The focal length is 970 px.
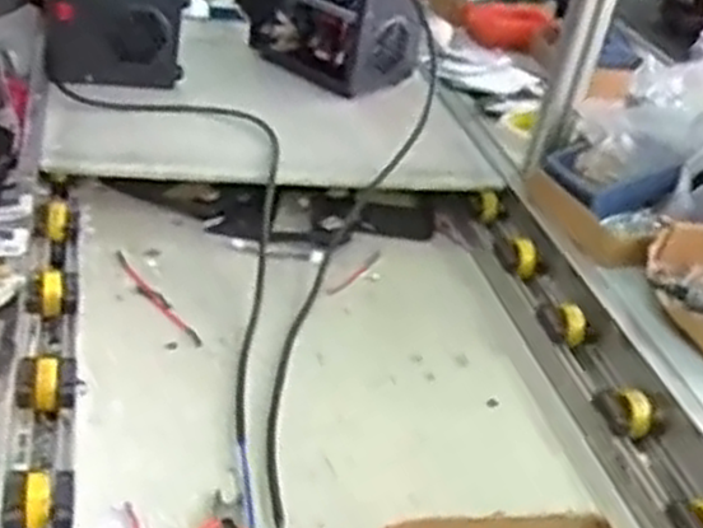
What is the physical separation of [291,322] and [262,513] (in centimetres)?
29.3

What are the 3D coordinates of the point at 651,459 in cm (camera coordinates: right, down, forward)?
(28.0, 18.4, 94.3)

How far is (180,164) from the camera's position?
1.239 m

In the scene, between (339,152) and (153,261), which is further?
(339,152)

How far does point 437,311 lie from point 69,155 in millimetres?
486

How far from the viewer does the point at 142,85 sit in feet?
4.713

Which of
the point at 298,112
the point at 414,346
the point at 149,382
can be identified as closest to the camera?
the point at 149,382

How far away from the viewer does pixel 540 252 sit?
1246 millimetres

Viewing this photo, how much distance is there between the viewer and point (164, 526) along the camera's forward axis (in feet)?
2.639

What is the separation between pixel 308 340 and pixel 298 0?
2.151 feet

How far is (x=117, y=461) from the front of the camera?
2.768 feet

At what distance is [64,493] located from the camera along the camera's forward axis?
2.437 ft

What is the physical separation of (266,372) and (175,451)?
0.557 ft

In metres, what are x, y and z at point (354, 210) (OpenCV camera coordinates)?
(0.003, -0.069, 1.249)

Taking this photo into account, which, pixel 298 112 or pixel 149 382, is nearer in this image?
pixel 149 382

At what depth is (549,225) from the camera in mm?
1248

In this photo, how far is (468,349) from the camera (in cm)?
108.4

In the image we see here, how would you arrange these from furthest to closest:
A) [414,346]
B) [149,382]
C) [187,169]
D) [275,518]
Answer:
1. [187,169]
2. [414,346]
3. [149,382]
4. [275,518]

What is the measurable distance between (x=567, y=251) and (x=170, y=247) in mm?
493

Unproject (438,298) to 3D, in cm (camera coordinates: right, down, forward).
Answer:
(10.1, 4.1, 115.9)

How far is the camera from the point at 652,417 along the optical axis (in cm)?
96.8

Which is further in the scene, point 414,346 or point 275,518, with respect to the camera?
point 414,346

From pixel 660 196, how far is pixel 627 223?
5.9cm
